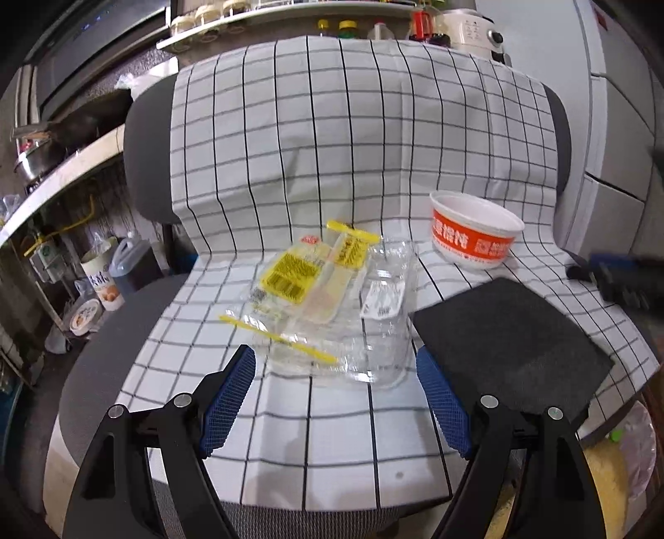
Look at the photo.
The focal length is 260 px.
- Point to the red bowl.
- 473,240
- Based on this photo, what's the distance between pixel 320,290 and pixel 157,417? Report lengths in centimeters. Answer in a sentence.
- The estimated distance from pixel 157,417 to pixel 320,290 is 21.8 centimetres.
